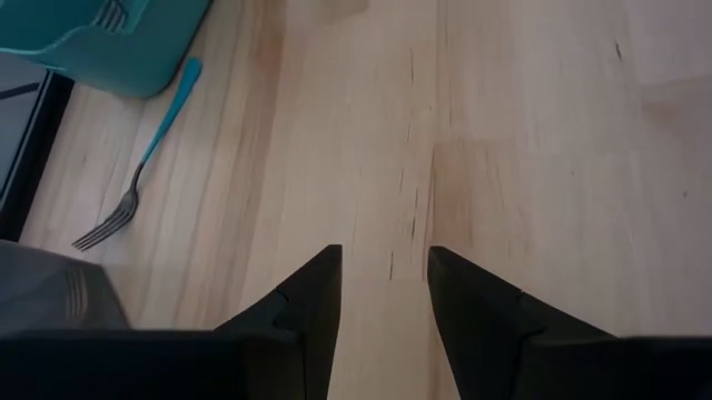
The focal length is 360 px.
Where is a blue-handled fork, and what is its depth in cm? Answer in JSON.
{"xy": [146, 156], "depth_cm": 28.5}
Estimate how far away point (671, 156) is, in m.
0.151
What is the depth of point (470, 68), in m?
0.200
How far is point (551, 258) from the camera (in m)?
0.157
